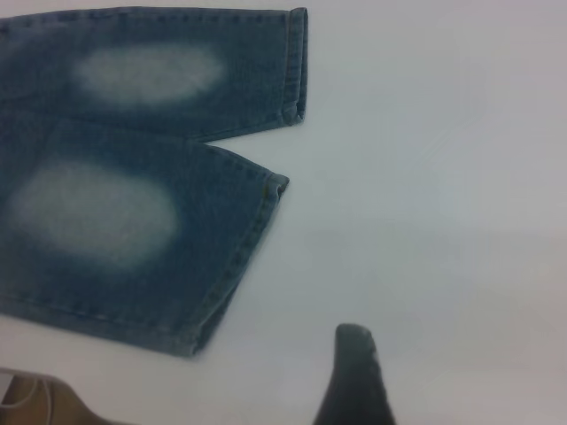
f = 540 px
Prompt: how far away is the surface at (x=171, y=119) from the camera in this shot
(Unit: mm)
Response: 563 mm.

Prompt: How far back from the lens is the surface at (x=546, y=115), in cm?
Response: 50.9 cm.

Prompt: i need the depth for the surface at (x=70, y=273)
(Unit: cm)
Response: 47.4 cm.

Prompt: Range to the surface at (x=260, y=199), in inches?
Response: 19.4 in.

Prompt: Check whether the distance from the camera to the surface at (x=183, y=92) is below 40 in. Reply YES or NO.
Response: YES.

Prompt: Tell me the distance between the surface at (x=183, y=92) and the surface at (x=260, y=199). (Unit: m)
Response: 0.171 m.

